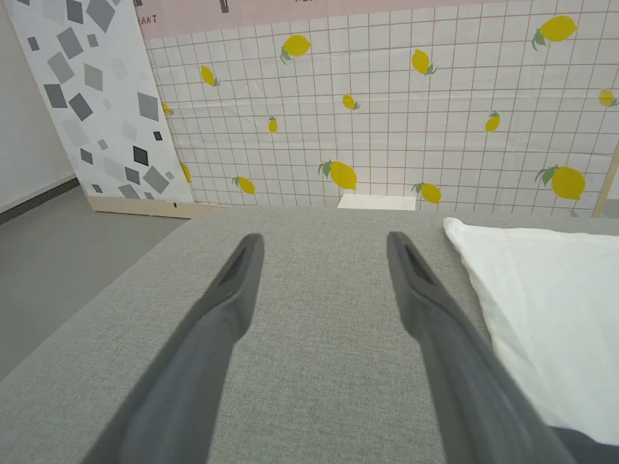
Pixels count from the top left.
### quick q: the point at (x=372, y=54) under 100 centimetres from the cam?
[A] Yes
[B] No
[A]

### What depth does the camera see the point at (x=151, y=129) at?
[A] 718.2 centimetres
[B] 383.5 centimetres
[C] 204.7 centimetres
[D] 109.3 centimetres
[D]

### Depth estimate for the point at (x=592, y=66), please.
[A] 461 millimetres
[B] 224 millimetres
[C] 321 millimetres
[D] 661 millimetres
[D]

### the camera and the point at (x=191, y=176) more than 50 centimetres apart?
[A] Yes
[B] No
[A]

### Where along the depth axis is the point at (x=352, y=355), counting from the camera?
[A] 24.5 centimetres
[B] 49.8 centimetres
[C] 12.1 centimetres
[A]

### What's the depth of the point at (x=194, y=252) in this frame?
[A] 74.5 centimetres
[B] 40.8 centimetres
[B]

